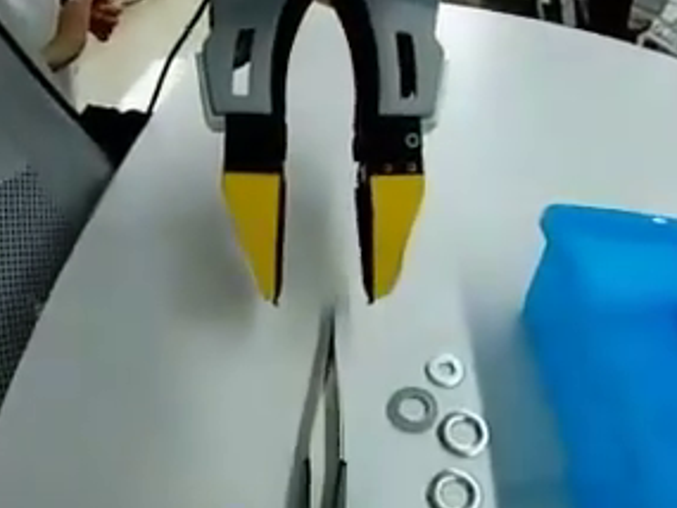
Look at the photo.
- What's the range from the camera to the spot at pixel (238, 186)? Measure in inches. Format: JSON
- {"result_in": 6.8}
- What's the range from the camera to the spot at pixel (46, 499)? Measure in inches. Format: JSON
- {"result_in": 5.5}
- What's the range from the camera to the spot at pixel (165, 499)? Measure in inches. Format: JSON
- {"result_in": 5.8}
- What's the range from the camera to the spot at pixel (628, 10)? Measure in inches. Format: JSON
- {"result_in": 76.0}
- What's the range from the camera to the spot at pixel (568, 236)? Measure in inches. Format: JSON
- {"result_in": 7.1}
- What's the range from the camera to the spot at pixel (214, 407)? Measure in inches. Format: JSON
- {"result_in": 7.0}
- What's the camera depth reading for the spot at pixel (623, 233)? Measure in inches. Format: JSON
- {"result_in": 7.8}
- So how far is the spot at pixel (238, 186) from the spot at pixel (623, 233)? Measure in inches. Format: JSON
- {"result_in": 6.5}
